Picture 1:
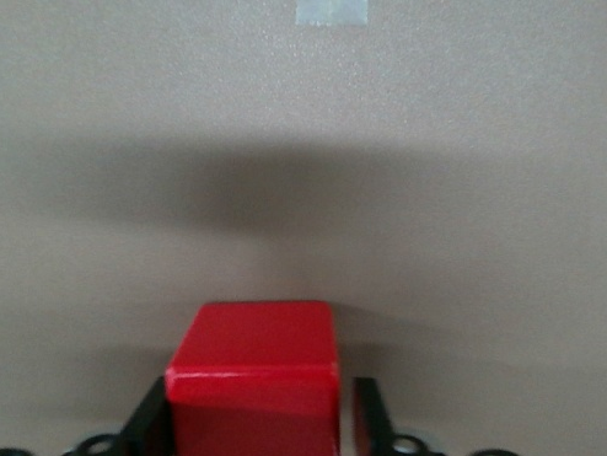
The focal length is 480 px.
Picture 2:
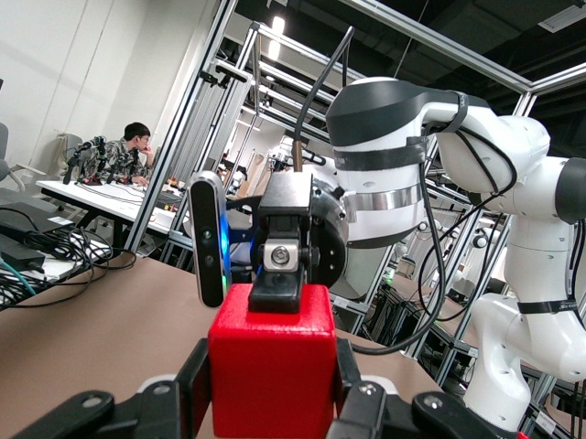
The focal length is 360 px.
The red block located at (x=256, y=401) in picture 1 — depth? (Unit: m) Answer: The camera is 0.13 metres from the red block located at (x=256, y=401) in picture 1.
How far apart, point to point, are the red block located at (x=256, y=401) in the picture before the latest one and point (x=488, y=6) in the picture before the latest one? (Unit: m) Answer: About 0.14 metres apart.
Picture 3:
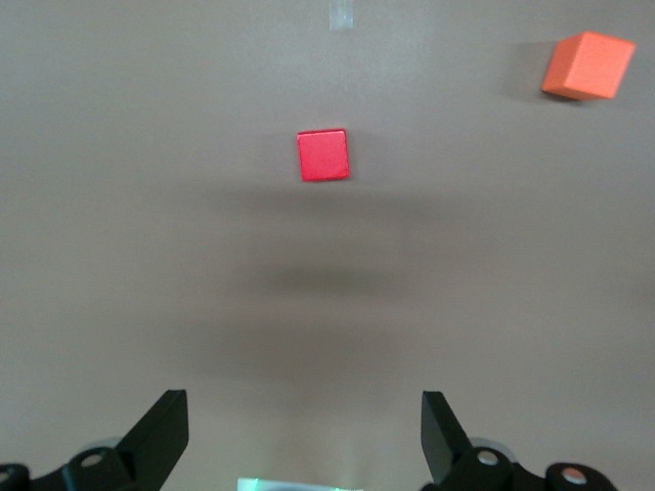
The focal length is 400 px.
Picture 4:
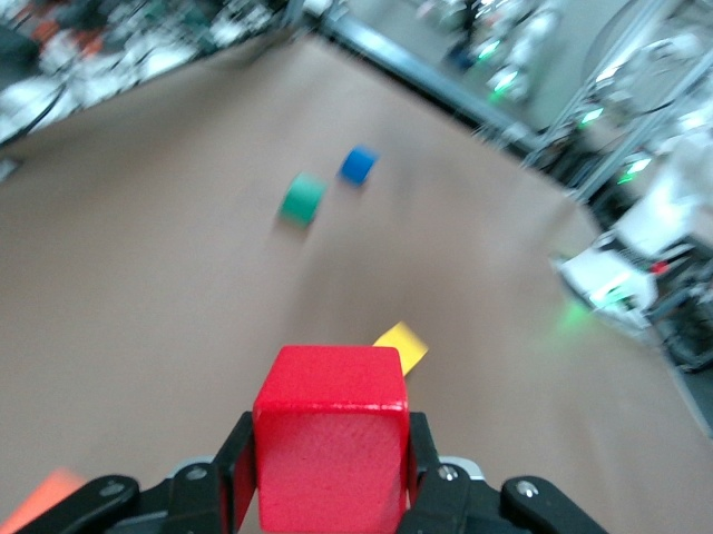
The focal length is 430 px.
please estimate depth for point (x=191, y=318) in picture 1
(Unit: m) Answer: I'd estimate 0.18 metres.
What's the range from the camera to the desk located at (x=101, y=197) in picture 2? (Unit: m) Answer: Maybe 2.23 metres.
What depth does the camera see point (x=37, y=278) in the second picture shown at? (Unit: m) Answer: It's roughly 0.86 metres from the lens.
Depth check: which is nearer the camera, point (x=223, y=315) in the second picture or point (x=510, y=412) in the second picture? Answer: Point (x=223, y=315) in the second picture.
